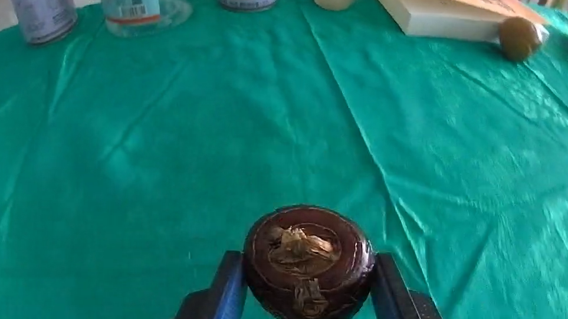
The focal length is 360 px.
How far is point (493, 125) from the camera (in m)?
0.260
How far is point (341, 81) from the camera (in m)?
0.269
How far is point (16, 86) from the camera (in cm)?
23.7
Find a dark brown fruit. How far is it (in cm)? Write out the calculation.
Position in the image: (309, 276)
Edge pixels: (249, 231), (365, 300)
Apparent size = √((365 - 249)² + (300 - 231)²) = 135 px
Actual size ≈ 4.2 cm
Depth = focal length · actual size / apparent size = 360 · 4.2 / 135 = 11.2 cm
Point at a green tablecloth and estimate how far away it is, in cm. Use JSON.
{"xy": [488, 144], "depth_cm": 24.5}
